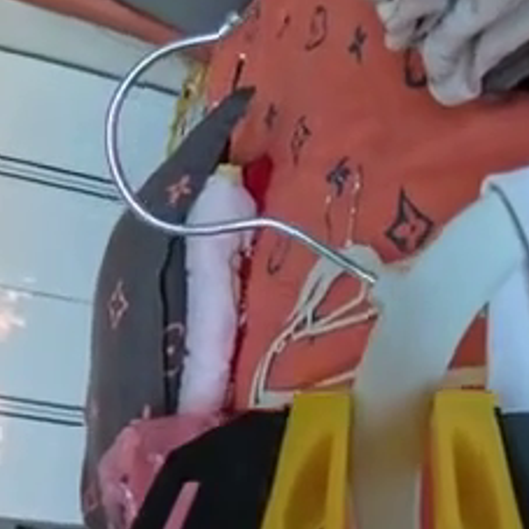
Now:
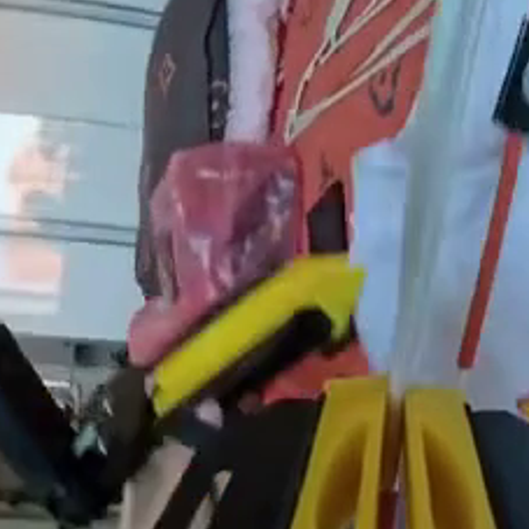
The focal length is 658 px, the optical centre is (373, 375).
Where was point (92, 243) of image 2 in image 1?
[32, 420]
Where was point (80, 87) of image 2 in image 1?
[23, 255]
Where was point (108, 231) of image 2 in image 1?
[50, 410]
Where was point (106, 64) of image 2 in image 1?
[50, 231]
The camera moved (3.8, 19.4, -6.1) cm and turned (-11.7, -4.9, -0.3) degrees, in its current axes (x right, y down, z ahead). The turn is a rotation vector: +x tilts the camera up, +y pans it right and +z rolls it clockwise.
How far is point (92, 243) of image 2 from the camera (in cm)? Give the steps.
In image 1: (32, 420)
Lens distortion: too large to triangulate
Depth by eye ≈ 234.3 cm
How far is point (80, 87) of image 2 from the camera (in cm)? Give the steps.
In image 1: (23, 255)
Lens distortion: too large to triangulate
Depth by eye ≈ 213.8 cm
